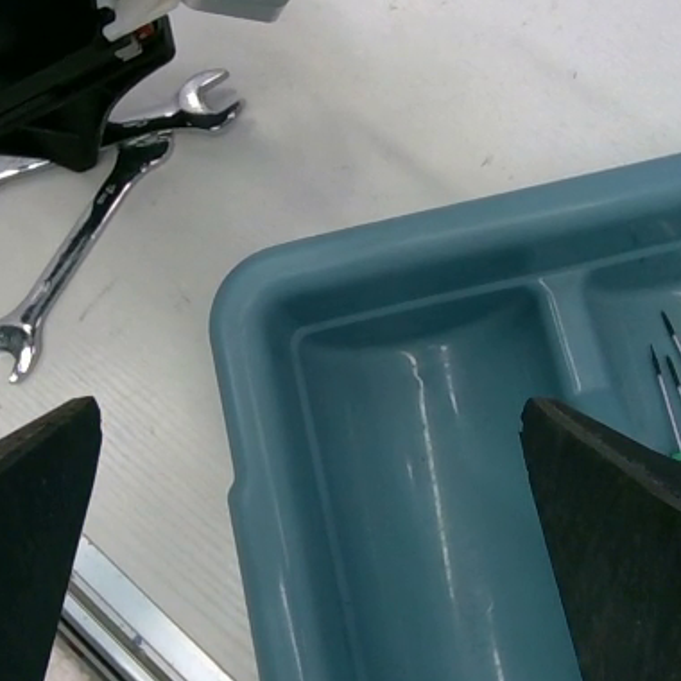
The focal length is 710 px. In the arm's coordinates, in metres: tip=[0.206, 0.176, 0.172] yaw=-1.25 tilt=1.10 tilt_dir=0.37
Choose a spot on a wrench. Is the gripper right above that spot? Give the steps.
Wrench: at (15, 336)
Going straight down, the gripper lands at: (347, 452)
Gap right in the image ≈ -0.168 m
Gap up in the image ≈ 0.060 m
Image right, in the arm's axes = (cos(yaw), sin(yaw)) = (cos(-1.25), sin(-1.25)) = (0.315, -0.949)
Image up, in the arm's axes = (-sin(yaw), cos(yaw)) = (0.949, 0.315)
Move = gap right × image right + gap up × image up = -0.168 × (0.315, -0.949) + 0.060 × (0.949, 0.315) = (0.004, 0.178) m
Target = tip + move = (0.206, 0.176) + (0.004, 0.178) = (0.210, 0.354) m
Distance to move = √(0.004² + 0.178²) = 0.178 m
Lined up (within 0.02 m)? 0.178 ≥ 0.02, so no
